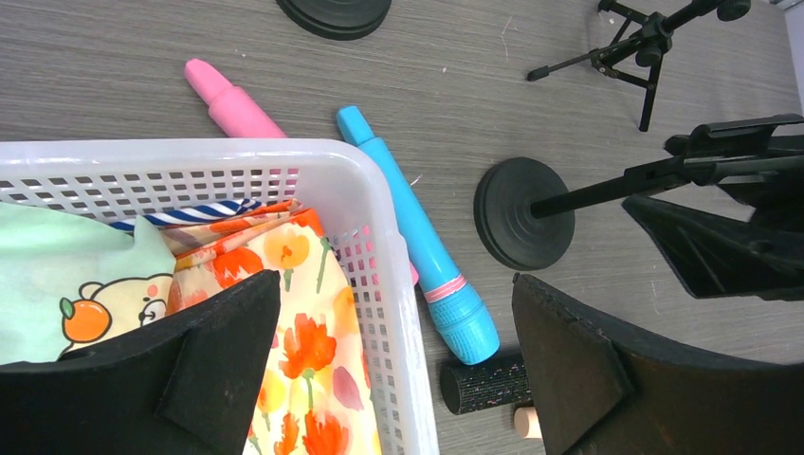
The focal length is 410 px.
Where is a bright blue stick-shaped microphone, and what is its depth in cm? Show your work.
Pixel: (465, 324)
Edges: (342, 109), (485, 359)
Apparent size = √((485 − 342)² + (359 − 109)²) = 288 px
True size ≈ 23.3 cm
Depth = focal length × true size ÷ apparent size = 410 × 23.3 ÷ 288 = 33.2 cm
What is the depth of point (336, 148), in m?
0.240
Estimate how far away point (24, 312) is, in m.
0.211
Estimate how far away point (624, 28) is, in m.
0.479
